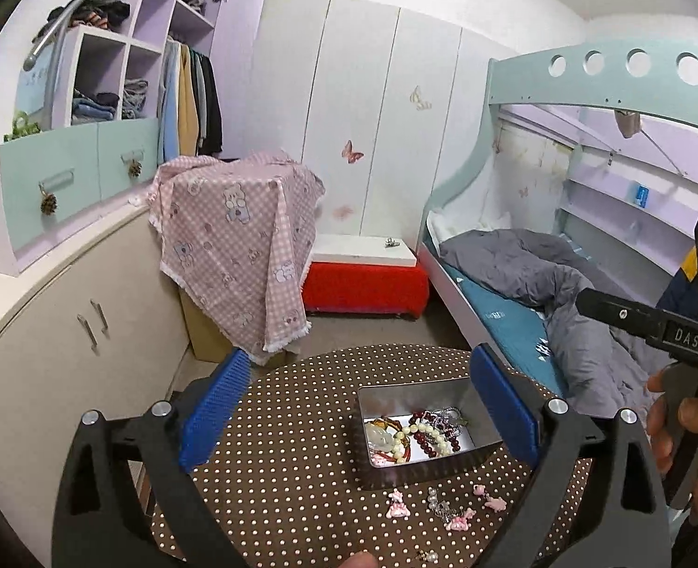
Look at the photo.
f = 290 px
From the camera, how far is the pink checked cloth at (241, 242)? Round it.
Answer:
~92 cm
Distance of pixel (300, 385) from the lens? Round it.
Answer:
~35 cm
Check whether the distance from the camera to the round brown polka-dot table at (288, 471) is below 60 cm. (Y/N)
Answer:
Y
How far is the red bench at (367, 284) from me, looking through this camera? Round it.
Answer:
~151 cm
